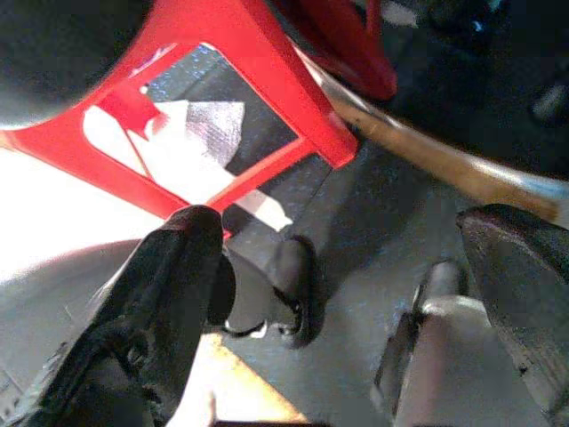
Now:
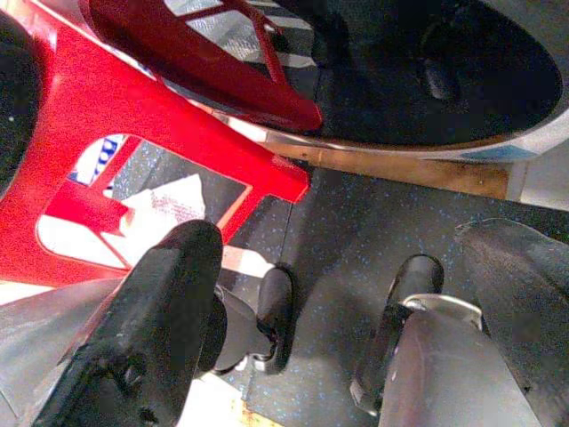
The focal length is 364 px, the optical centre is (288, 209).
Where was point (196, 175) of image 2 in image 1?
[242, 104]
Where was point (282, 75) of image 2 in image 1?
[377, 27]
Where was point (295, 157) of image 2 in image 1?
[349, 120]
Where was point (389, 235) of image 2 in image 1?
[418, 233]
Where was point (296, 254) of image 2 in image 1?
[318, 220]
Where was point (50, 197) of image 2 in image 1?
[108, 90]
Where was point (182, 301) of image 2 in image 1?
on the gripper
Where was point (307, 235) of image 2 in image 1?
[335, 204]
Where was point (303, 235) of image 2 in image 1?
[332, 203]
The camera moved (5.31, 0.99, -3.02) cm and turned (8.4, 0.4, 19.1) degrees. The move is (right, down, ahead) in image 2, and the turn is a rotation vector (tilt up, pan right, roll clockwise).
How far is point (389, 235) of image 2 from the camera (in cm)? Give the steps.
In image 1: (418, 233)
Lens distortion: small
Without the rotation = (418, 233) rotated by (-8.4, -0.4, -19.1) degrees = (426, 242)
Shift in x = 426 - 389 = 37 px
Pixels from centre = 426 - 288 = 138 px
Depth = (focal length · move right - pixels from centre · move ahead) / shift = (364 · 5.31 - 138 · (-3.02)) / 37 = (1932.84 - (-416.76)) / 37 = 2349.6 / 37 = 63.5 cm
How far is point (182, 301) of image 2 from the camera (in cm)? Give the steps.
In image 1: it moves with the camera, so can't triangulate
Depth by eye ≈ 6.9 cm
